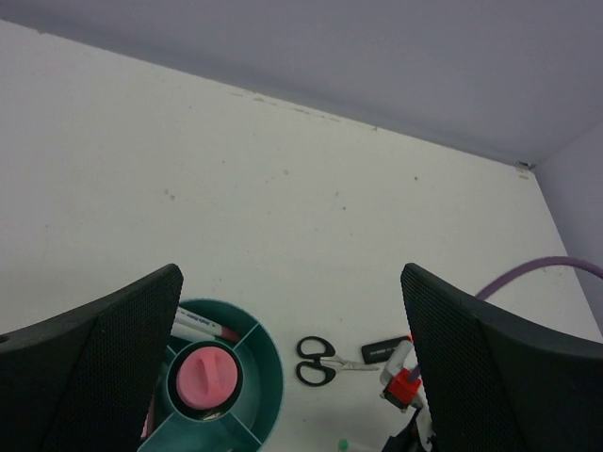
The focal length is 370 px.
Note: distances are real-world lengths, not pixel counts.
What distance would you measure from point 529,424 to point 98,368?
0.317ft

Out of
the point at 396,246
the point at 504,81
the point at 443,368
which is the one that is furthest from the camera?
the point at 504,81

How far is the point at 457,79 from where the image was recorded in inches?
26.59

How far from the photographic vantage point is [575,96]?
2.375 ft

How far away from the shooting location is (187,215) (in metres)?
0.482

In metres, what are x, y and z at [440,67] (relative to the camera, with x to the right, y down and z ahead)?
(0.238, -0.288, 0.651)

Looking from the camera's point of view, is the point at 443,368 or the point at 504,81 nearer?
the point at 443,368

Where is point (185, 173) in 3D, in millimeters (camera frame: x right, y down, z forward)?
(-170, -77, 510)

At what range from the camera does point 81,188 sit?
445 mm

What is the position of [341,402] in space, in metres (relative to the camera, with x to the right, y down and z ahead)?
(0.042, 0.211, 0.444)

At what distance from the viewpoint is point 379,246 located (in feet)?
1.913

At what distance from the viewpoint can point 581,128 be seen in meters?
0.804

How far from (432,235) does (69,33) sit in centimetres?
66.9

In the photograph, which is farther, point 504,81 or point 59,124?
point 504,81

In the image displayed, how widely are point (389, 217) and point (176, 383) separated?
44.4cm

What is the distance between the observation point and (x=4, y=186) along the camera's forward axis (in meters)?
0.413

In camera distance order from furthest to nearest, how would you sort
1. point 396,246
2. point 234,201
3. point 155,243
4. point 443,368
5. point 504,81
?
point 504,81, point 396,246, point 234,201, point 155,243, point 443,368

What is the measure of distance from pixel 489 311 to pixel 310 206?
476mm

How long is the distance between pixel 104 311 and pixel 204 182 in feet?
1.443

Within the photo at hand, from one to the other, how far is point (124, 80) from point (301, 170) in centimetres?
29.8

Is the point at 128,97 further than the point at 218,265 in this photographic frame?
Yes

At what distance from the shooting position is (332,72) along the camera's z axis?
0.651 meters

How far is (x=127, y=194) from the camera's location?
1.525ft
